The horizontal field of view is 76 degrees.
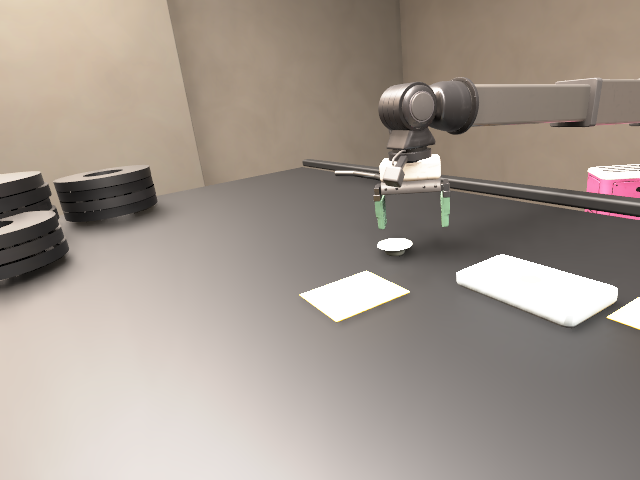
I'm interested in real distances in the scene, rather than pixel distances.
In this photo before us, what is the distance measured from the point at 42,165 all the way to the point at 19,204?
1897 millimetres

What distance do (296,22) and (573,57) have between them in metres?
2.216

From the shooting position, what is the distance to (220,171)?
3591mm

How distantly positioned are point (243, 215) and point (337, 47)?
3.326 metres

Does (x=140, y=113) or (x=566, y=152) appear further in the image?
(x=566, y=152)

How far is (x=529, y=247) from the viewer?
2.179 feet

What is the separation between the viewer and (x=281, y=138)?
380.7 centimetres

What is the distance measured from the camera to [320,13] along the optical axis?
12.232ft

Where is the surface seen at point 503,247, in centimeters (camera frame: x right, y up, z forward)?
(30.2, -1.2, 67.7)

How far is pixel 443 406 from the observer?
356mm

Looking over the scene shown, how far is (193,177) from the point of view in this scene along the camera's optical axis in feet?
9.677

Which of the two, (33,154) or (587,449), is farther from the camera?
(33,154)

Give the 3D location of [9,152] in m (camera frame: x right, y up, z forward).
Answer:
(-1.806, 0.509, 2.394)

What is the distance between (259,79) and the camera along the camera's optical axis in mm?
3583

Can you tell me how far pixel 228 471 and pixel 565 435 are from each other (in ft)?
0.850

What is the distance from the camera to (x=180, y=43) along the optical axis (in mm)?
3211

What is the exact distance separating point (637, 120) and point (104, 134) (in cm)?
272.0

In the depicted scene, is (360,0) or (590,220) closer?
(590,220)

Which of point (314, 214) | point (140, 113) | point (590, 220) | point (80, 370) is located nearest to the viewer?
point (80, 370)

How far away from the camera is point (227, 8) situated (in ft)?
10.910

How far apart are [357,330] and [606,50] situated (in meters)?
3.168

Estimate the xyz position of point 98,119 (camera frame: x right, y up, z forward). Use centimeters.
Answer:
(-138.8, 75.5, 257.9)

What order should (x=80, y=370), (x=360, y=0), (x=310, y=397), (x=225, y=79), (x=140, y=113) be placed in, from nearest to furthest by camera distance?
(x=310, y=397) → (x=80, y=370) → (x=140, y=113) → (x=225, y=79) → (x=360, y=0)
